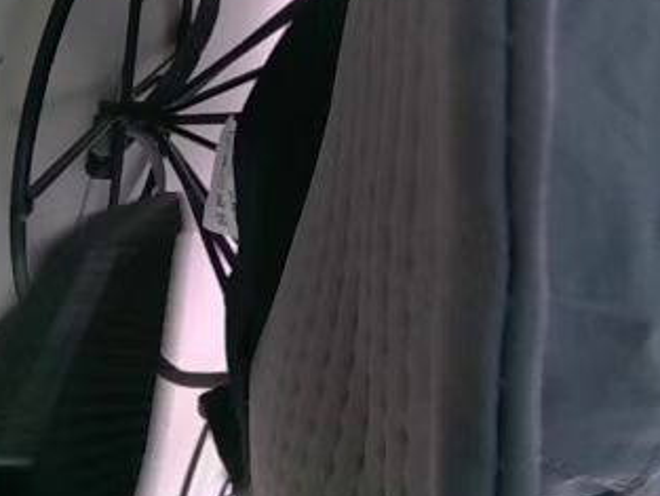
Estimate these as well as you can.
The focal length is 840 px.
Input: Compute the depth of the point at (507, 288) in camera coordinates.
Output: 0.069 meters
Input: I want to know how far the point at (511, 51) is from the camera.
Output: 0.067 meters
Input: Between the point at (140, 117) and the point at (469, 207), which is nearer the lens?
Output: the point at (469, 207)
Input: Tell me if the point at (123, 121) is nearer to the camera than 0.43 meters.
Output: yes
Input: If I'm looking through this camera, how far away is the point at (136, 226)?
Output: 0.090 meters
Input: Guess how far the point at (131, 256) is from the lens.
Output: 0.084 meters
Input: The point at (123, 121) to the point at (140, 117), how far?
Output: 0.012 meters
